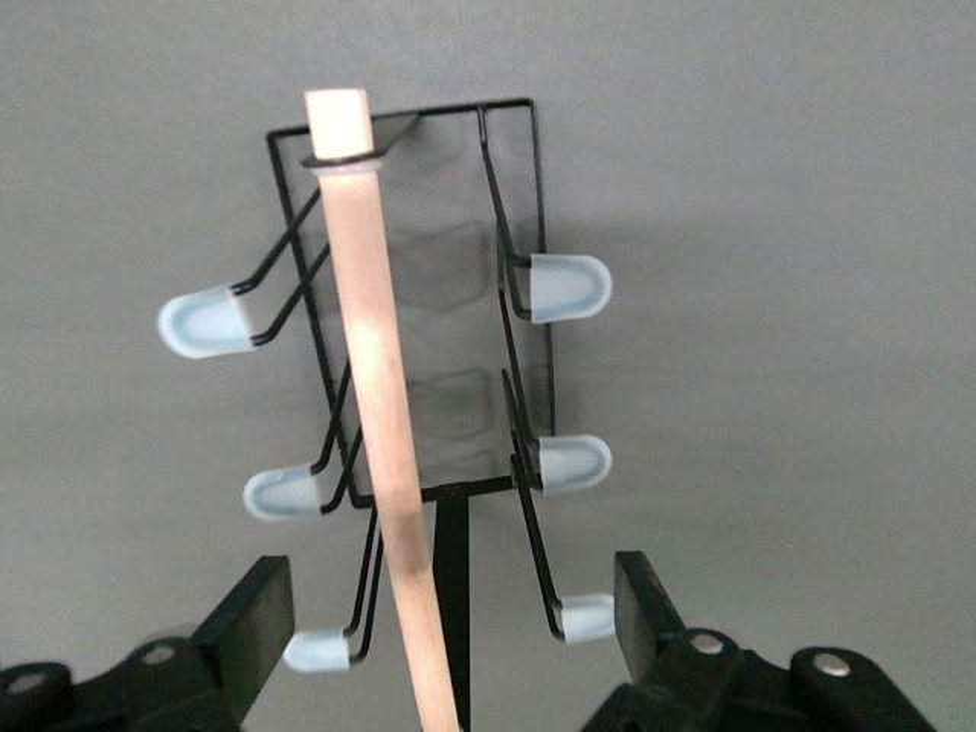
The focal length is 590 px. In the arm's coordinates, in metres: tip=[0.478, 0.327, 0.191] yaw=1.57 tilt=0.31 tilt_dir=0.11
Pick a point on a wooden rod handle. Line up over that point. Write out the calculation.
Wooden rod handle: pixel (383, 414)
Going straight down, the gripper lands at: (461, 355)
Offset right in the picture ≈ -0.016 m
Offset up in the picture ≈ 0.054 m (as if seen from straight overhead; perspective puts the point's pixel below the landing spot)
Picture right, in the arm's axes = (cos(yaw), sin(yaw)) = (cos(1.57), sin(1.57)) = (0.001, 1.000)
Picture up, in the arm's axes = (-sin(yaw), cos(yaw)) = (-1.000, 0.001)
Move = offset right × picture right + offset up × picture up = -0.016 × (0.001, 1.000) + 0.054 × (-1.000, 0.001) = (-0.054, -0.016) m
New position = tip + move = (0.478, 0.327) + (-0.054, -0.016) = (0.424, 0.311) m
Distance to move = √((-0.054)² + (-0.016)²) = 0.056 m
Lined up before the move (within 0.02 m)? 0.056 ≥ 0.02, so no
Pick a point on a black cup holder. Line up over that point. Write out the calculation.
Black cup holder: pixel (452, 574)
Going straight down, the gripper lands at: (461, 355)
Offset right in the picture ≈ -0.008 m
Offset up in the picture ≈ -0.095 m
Picture right, in the arm's axes = (cos(yaw), sin(yaw)) = (cos(1.57), sin(1.57)) = (0.001, 1.000)
Picture up, in the arm's axes = (-sin(yaw), cos(yaw)) = (-1.000, 0.001)
Move = offset right × picture right + offset up × picture up = -0.008 × (0.001, 1.000) + (-0.095) × (-1.000, 0.001) = (0.095, -0.008) m
New position = tip + move = (0.478, 0.327) + (0.095, -0.008) = (0.573, 0.319) m
Distance to move = √(0.095² + (-0.008)²) = 0.095 m
Lined up before the move (within 0.02 m)? 0.095 ≥ 0.02, so no
